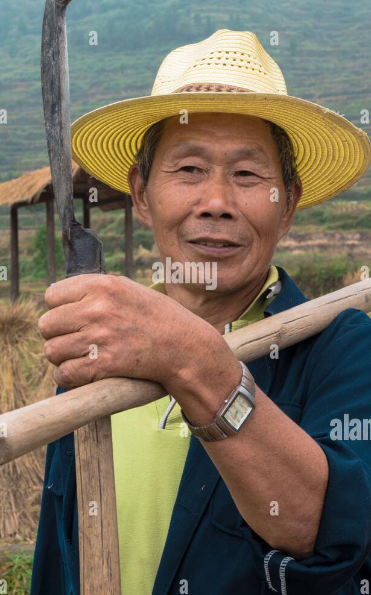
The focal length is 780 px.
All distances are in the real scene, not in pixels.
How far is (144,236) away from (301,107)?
87.7ft

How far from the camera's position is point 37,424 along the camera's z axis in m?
1.11

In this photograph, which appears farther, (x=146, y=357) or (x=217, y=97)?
(x=217, y=97)

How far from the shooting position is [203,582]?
1510 mm

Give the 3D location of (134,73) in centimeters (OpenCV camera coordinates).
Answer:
(-357, -1579, 5524)

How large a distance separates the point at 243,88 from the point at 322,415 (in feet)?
2.75

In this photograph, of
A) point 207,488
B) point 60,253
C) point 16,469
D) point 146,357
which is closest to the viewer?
point 146,357

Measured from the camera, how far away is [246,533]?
1.33 metres

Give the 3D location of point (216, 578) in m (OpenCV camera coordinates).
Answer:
(0.06, 0.54, 1.50)

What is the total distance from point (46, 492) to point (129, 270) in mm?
9168

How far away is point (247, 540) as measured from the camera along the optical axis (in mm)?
1362

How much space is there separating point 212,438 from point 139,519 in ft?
1.81

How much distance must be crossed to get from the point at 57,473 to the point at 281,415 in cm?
79

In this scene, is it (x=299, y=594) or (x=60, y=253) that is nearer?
(x=299, y=594)

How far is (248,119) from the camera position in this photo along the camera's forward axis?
6.03 feet

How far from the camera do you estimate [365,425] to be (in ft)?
4.49

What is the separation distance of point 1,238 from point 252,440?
1293 inches

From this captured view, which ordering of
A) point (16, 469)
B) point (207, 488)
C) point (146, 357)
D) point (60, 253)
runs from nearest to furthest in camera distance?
point (146, 357) < point (207, 488) < point (16, 469) < point (60, 253)

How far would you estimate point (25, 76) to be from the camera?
57.6 m

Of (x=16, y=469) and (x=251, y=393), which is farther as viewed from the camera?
(x=16, y=469)

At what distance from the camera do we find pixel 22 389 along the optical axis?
573 cm

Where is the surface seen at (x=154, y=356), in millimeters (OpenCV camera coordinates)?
(-47, 91, 1203)

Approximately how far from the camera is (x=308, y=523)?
1.26m
